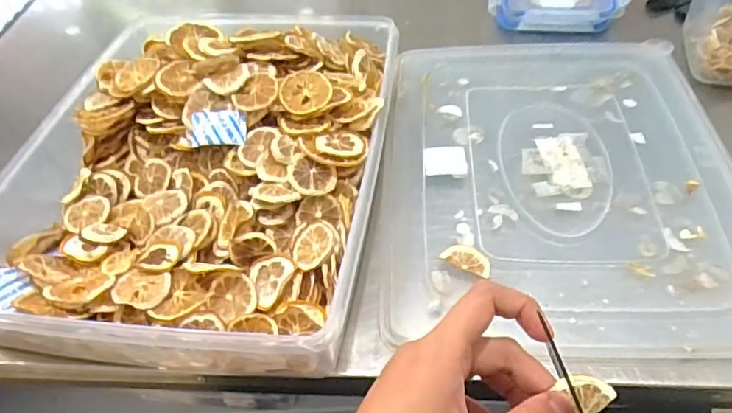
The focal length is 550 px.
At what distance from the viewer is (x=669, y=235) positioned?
16.22 inches

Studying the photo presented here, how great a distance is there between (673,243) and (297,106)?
0.304 m

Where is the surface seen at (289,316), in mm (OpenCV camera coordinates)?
(-50, 72, 362)

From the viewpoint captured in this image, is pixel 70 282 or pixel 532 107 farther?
pixel 532 107

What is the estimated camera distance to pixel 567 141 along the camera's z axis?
48.6cm

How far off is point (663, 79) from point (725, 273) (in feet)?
0.744

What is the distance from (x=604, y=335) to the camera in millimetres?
365

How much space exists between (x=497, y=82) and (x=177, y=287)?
1.192ft

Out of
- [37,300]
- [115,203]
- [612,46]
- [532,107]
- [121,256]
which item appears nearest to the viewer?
[37,300]

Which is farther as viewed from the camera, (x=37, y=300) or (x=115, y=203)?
(x=115, y=203)

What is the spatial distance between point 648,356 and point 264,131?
32.2cm

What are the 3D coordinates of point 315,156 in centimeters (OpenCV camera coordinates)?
(-3.9, -3.8, 42.1)

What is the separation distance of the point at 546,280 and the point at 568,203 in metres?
0.077

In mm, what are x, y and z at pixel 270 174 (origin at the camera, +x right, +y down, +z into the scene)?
(-73, -25, 424)

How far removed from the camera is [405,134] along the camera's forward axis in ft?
1.660

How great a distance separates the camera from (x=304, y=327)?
360mm

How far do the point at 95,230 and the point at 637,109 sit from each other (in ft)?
1.566

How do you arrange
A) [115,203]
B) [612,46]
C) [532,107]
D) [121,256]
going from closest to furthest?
[121,256] < [115,203] < [532,107] < [612,46]

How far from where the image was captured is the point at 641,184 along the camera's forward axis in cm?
44.6

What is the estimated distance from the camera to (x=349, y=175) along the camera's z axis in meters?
0.428

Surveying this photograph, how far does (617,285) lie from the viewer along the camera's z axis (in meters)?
0.391

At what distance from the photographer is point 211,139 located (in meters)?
0.446

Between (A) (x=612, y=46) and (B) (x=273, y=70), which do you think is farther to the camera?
(A) (x=612, y=46)
